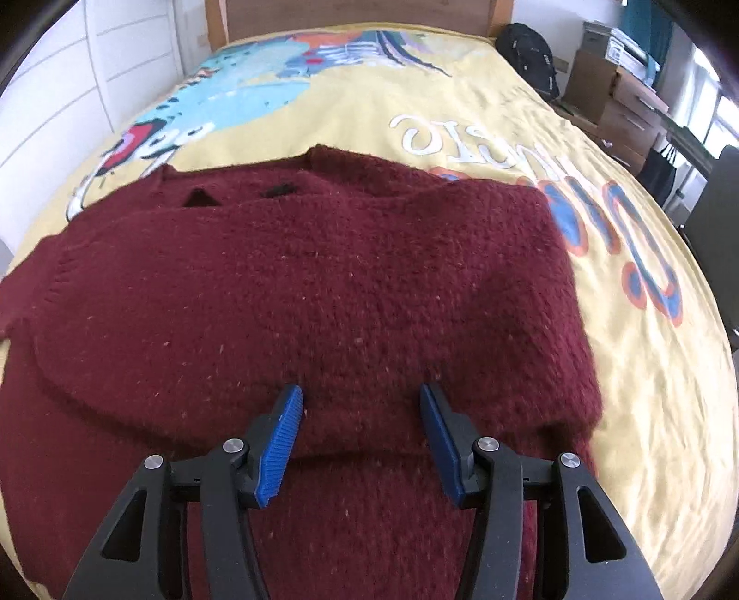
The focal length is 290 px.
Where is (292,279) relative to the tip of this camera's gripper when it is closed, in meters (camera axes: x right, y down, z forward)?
(-0.036, -0.053, 0.006)

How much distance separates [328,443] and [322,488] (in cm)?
1.8

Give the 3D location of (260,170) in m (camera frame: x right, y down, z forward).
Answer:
(-0.083, -0.115, 0.196)

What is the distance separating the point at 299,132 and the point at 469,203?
21.4 centimetres

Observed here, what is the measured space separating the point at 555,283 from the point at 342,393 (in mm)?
114

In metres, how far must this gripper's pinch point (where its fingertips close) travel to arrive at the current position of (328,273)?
0.060

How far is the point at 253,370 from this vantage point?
4.44 inches

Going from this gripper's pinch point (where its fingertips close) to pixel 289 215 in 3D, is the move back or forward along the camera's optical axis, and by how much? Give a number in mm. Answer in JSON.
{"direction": "forward", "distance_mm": 29}

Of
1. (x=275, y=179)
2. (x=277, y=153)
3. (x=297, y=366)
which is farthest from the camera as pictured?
(x=277, y=153)

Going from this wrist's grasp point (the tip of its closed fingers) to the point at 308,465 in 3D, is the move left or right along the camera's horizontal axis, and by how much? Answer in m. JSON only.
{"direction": "left", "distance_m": 0.023}

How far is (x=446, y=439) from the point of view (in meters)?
0.078

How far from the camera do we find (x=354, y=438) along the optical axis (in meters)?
0.101

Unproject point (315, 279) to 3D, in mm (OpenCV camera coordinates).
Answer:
(-23, -16, 134)

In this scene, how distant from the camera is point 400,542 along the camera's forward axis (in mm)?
80

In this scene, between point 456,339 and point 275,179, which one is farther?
point 275,179

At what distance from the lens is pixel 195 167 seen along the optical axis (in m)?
0.224

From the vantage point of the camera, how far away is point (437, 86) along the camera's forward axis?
0.412 meters

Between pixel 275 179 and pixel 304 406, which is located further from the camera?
pixel 275 179

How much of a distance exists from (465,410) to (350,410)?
4.5 cm

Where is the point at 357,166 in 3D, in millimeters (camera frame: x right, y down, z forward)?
(-5, -105, 183)

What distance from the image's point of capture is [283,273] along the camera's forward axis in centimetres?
13.7

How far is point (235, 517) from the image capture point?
46 mm

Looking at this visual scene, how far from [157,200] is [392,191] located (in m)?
0.193

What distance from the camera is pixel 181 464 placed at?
65 millimetres

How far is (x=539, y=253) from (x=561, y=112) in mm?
1443

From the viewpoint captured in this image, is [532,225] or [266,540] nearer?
[266,540]

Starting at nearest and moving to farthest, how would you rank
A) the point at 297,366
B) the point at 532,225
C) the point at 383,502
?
1. the point at 383,502
2. the point at 297,366
3. the point at 532,225
